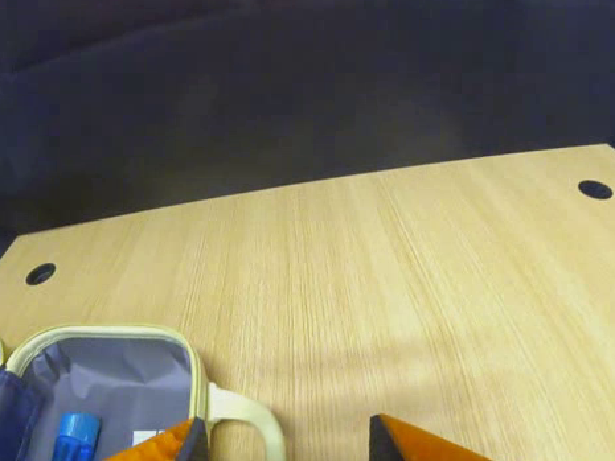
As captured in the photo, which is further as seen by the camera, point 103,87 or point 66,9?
point 103,87

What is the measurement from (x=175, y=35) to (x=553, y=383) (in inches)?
21.76

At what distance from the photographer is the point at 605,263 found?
0.407 meters

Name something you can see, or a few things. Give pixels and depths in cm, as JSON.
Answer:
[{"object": "small pale-yellow suitcase", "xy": [33, 344], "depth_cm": 32.9}, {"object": "blue tube", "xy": [73, 445], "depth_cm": 27.2}, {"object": "wooden table", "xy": [483, 311], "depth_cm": 38.8}]

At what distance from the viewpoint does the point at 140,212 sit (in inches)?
24.05

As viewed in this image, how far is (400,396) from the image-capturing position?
0.324 m

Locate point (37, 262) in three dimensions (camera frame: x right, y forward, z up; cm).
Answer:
(-41.4, 55.7, -5.3)

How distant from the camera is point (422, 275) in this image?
0.442 meters

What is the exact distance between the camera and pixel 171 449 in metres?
0.117

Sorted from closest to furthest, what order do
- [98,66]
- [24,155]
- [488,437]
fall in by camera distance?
[488,437] → [98,66] → [24,155]

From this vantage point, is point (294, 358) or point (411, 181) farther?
point (411, 181)

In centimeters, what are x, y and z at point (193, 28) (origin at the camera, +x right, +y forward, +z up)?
(-12.2, 41.3, 25.8)

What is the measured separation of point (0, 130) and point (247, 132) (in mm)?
353

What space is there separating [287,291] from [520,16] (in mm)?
477

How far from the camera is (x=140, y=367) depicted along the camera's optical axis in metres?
0.354

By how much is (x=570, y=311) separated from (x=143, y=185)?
22.21 inches

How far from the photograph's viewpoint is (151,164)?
21.37 inches

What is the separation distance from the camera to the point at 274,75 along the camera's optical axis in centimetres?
47.0
